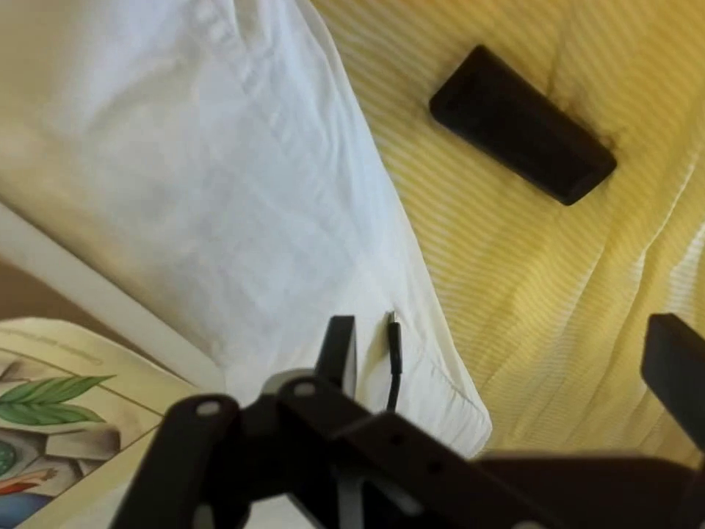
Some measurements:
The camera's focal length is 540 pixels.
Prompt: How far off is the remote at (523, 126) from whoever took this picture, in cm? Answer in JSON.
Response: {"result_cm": 36.1}

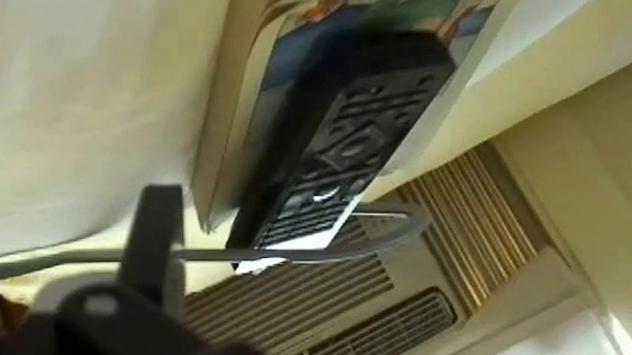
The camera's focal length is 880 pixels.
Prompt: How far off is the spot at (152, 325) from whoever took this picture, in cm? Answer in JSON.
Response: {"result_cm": 11.1}

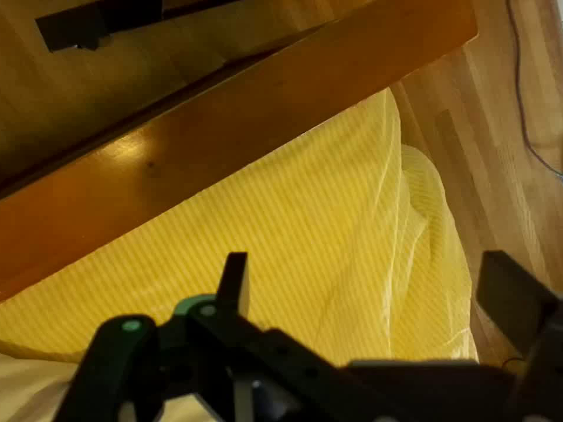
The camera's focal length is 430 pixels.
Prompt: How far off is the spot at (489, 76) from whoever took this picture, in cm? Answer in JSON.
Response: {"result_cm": 130.5}

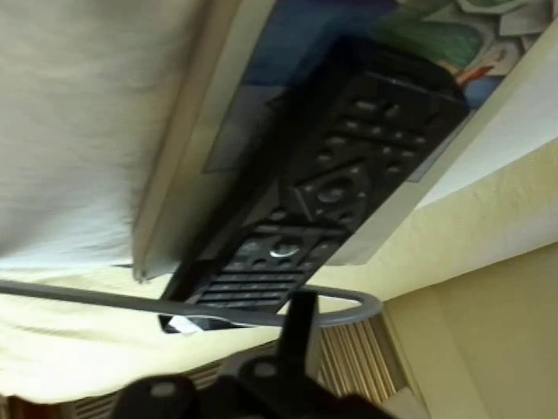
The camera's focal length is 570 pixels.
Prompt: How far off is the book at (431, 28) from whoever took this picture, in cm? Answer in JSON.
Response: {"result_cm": 18.0}

